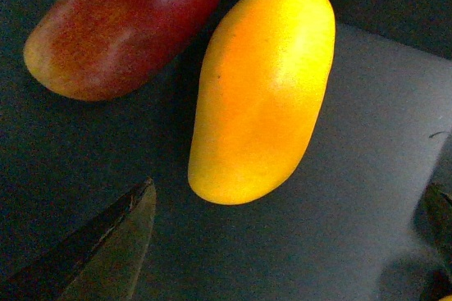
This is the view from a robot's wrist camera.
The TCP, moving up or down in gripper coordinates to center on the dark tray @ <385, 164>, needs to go 0.047 meters down.
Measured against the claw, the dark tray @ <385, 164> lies right.
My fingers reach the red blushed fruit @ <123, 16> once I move 0.073 meters left, 0.035 meters up and 0.078 meters forward.
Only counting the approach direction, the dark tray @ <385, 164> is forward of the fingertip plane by 0.074 meters.
